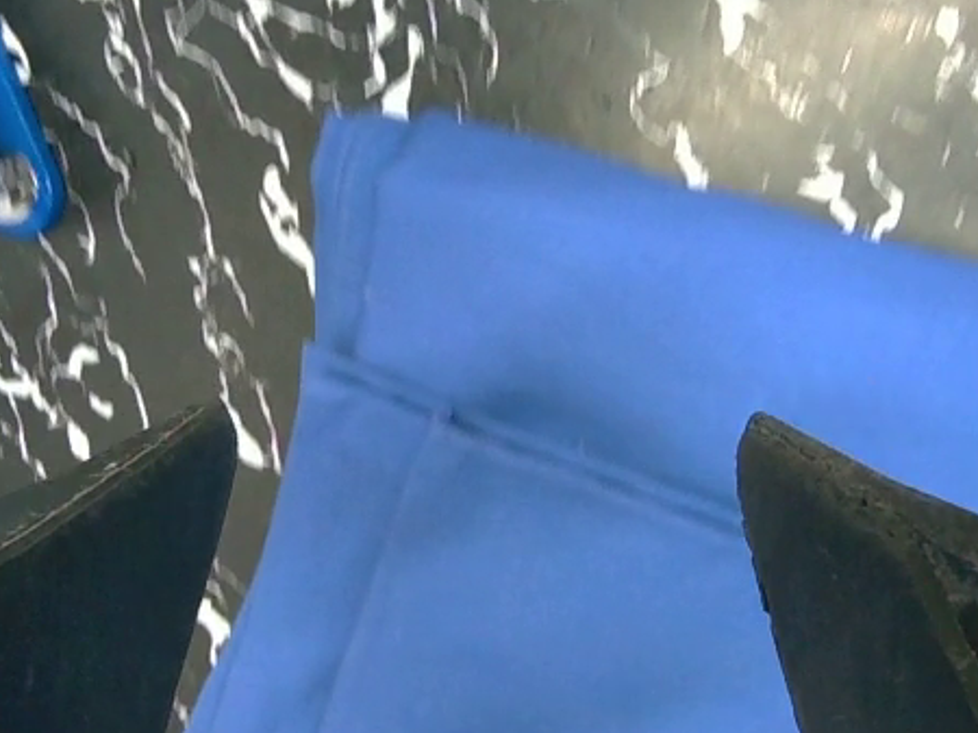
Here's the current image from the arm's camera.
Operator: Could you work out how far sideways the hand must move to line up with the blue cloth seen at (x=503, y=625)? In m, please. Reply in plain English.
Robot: 0.006 m right or so.
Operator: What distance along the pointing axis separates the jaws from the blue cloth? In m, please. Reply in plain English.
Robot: I'd say 0.014 m.
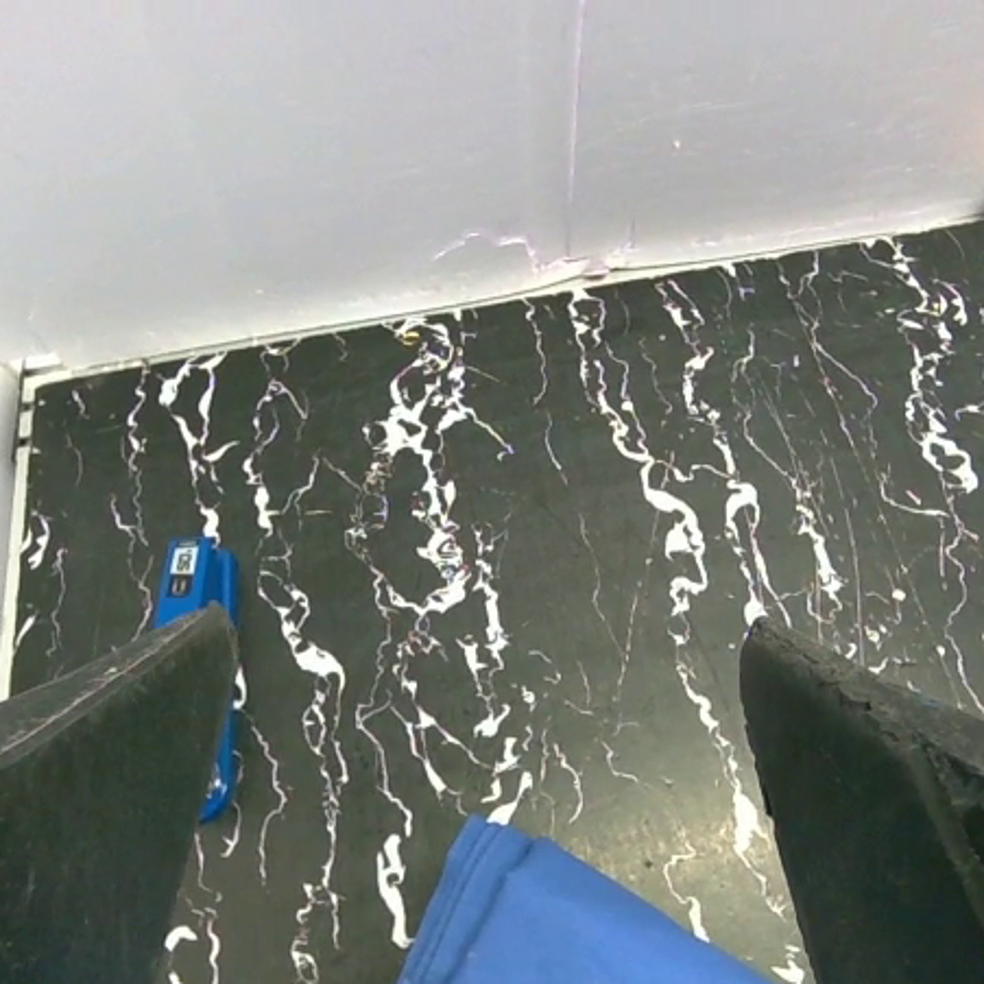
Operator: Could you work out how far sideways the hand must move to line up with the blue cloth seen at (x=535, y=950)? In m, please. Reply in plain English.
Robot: 0.019 m right or so.
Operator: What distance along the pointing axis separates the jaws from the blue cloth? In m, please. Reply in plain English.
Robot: I'd say 0.010 m.
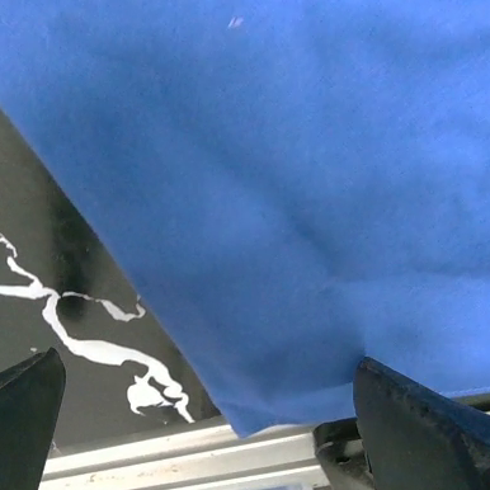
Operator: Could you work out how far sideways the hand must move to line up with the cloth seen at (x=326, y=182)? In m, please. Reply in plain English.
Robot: 0.026 m right or so.
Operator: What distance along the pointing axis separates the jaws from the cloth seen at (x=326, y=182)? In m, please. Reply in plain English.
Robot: I'd say 0.006 m.
